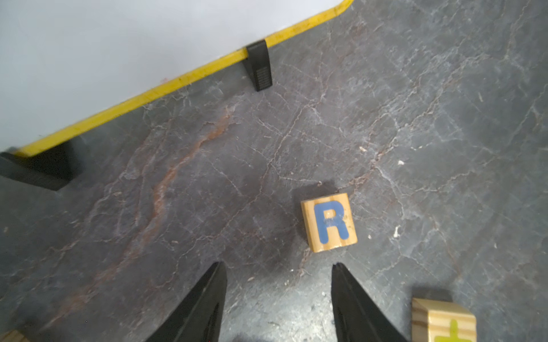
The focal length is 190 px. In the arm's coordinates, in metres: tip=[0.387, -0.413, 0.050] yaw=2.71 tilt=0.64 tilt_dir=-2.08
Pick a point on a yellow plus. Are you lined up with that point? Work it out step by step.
Yellow plus: at (453, 328)
Spot straight below the gripper: (273, 255)
Error right in the image ≈ 0.110 m
Error up in the image ≈ -0.038 m
Image right, in the arm's axes = (cos(yaw), sin(yaw)) = (cos(2.71), sin(2.71)) = (-0.908, 0.418)
Image up, in the arm's axes = (-sin(yaw), cos(yaw)) = (-0.418, -0.908)
Move = error right · image right + error up · image up = 0.110 · (-0.908, 0.418) + (-0.038) · (-0.418, -0.908) = (-0.084, 0.080) m
Goal = tip + move = (0.387, -0.413) + (-0.084, 0.080) = (0.303, -0.333) m
Distance to move = √((-0.084)² + 0.080²) = 0.116 m
Lined up (within 0.02 m)? 0.116 ≥ 0.02, so no
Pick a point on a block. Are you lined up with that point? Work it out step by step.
Block: at (326, 211)
Spot straight below the gripper: (273, 255)
Error right in the image ≈ 0.034 m
Error up in the image ≈ 0.028 m
Image right, in the arm's axes = (cos(yaw), sin(yaw)) = (cos(2.71), sin(2.71)) = (-0.908, 0.418)
Image up, in the arm's axes = (-sin(yaw), cos(yaw)) = (-0.418, -0.908)
Move = error right · image right + error up · image up = 0.034 · (-0.908, 0.418) + 0.028 · (-0.418, -0.908) = (-0.043, -0.011) m
Goal = tip + move = (0.387, -0.413) + (-0.043, -0.011) = (0.344, -0.424) m
Distance to move = √((-0.043)² + (-0.011)²) = 0.044 m
Lined up (within 0.02 m)? 0.044 ≥ 0.02, so no
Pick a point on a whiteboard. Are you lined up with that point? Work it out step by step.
Whiteboard: at (86, 54)
Spot straight below the gripper: (273, 255)
Error right in the image ≈ -0.092 m
Error up in the image ≈ 0.100 m
Image right, in the arm's axes = (cos(yaw), sin(yaw)) = (cos(2.71), sin(2.71)) = (-0.908, 0.418)
Image up, in the arm's axes = (-sin(yaw), cos(yaw)) = (-0.418, -0.908)
Move = error right · image right + error up · image up = -0.092 · (-0.908, 0.418) + 0.100 · (-0.418, -0.908) = (0.042, -0.129) m
Goal = tip + move = (0.387, -0.413) + (0.042, -0.129) = (0.429, -0.542) m
Distance to move = √(0.042² + (-0.129)²) = 0.136 m
Lined up (within 0.02 m)? 0.136 ≥ 0.02, so no
